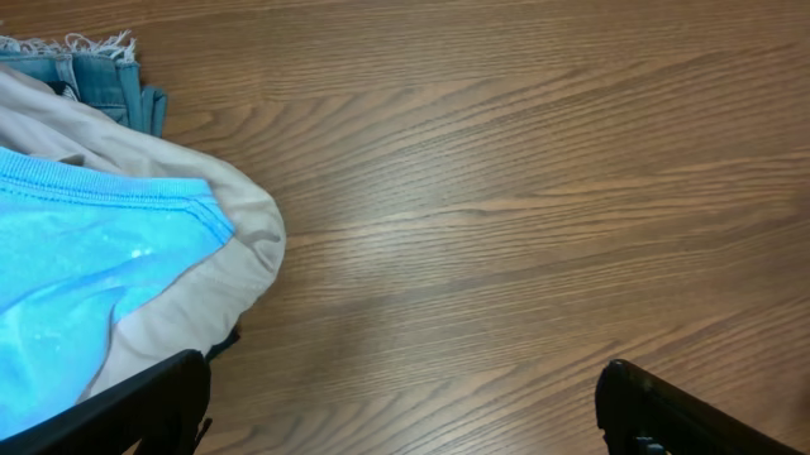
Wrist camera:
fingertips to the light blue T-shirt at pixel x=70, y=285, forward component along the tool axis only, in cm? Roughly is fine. approximately 13 centimetres
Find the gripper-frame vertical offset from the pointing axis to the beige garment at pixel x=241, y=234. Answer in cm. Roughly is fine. 6 centimetres down
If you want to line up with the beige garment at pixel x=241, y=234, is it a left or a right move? left
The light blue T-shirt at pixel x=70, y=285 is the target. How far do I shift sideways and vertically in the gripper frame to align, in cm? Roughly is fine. 19 centimetres to the left; 6 centimetres down
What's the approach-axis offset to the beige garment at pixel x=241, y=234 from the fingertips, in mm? approximately 191 millimetres
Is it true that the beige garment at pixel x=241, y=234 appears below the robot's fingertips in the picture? no
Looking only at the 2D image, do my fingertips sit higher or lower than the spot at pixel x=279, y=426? higher
